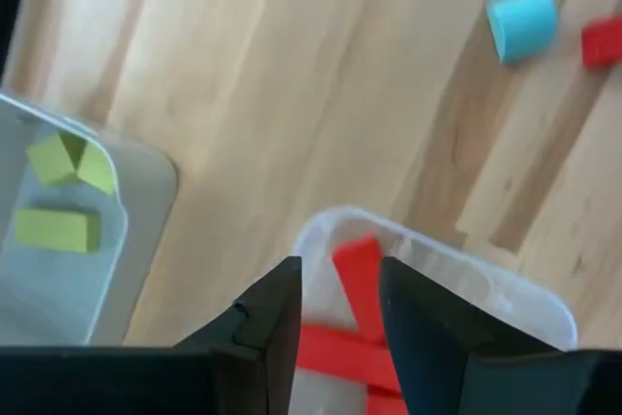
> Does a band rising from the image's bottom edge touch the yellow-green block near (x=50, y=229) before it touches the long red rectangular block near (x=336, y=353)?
No
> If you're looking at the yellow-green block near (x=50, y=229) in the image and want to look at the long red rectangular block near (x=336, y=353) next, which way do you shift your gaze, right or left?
Right
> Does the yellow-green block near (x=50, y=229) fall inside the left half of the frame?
Yes
